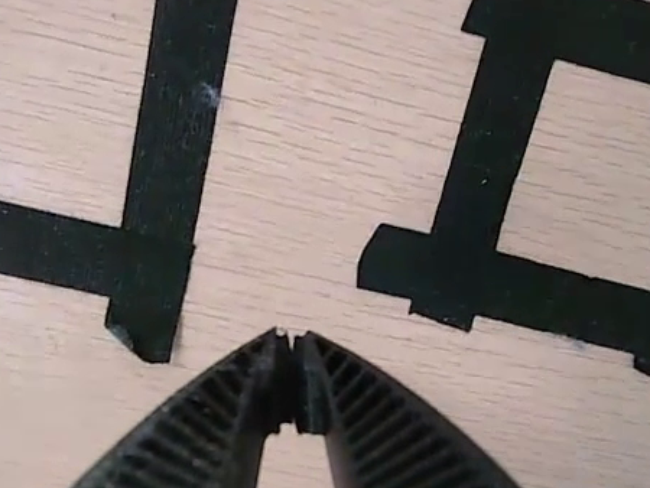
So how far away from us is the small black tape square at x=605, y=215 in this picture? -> ~17.8 cm
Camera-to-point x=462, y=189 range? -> ~17.4 cm
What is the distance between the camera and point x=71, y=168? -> ~16.7 cm
